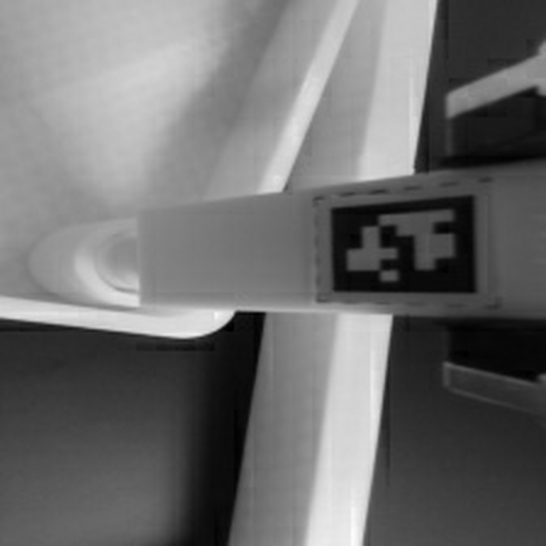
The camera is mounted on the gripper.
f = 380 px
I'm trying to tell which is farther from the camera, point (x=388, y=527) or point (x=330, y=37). point (x=388, y=527)
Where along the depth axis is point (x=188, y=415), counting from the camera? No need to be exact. about 180 millimetres
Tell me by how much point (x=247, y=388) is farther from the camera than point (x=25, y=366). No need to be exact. about 37 millimetres
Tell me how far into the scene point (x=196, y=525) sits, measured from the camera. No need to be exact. about 180 millimetres
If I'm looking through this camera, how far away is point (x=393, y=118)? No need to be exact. about 191 millimetres
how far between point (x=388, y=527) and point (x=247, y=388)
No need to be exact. about 107 millimetres
